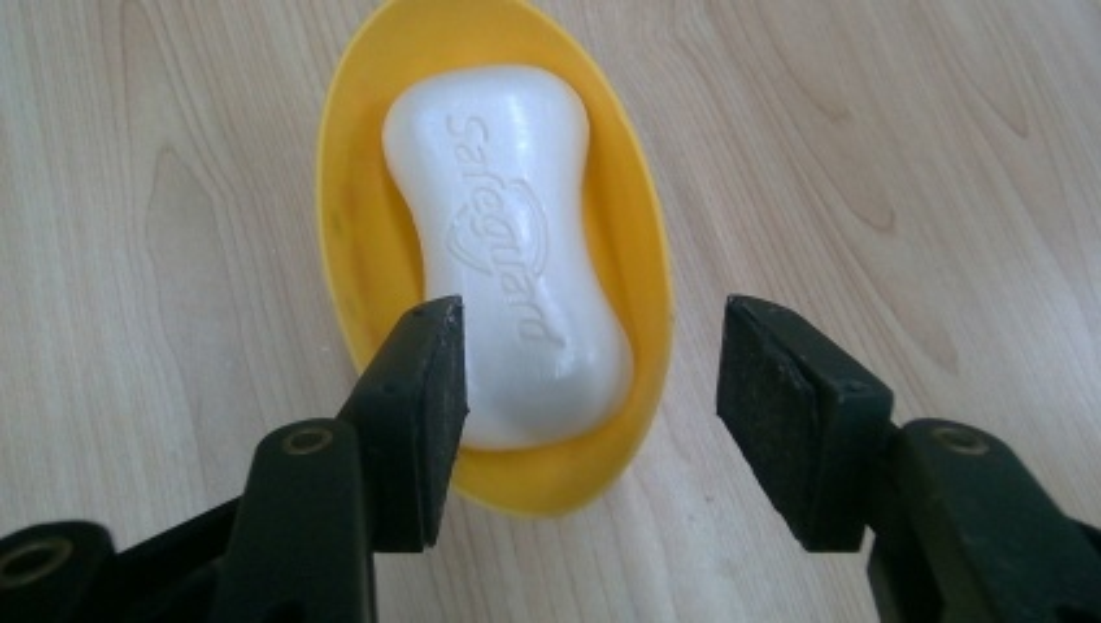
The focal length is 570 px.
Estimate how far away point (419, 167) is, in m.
0.139
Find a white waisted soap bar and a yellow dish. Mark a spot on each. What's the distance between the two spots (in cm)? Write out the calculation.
White waisted soap bar: pixel (486, 123), depth ≈ 13.8 cm
Yellow dish: pixel (395, 45), depth ≈ 15.5 cm
Gap in the image plane ≈ 3.8 cm
Depth gap = 15.5 - 13.8 = 1.7 cm
Straight-line distance = √(gap in the image plane² + depth gap²) = √(3.8² + 1.7²) = 4.2 cm
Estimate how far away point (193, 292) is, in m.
0.175
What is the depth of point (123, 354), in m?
0.171
